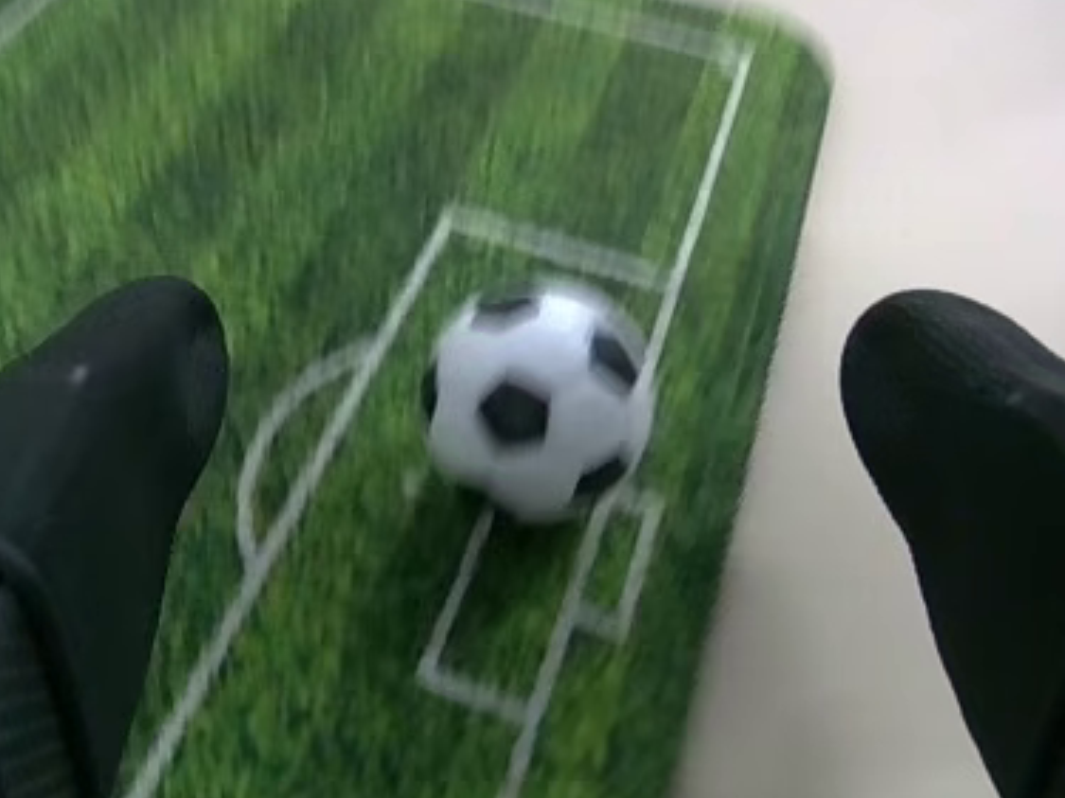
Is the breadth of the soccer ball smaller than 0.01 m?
Nope.
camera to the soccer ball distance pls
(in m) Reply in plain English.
0.12 m.
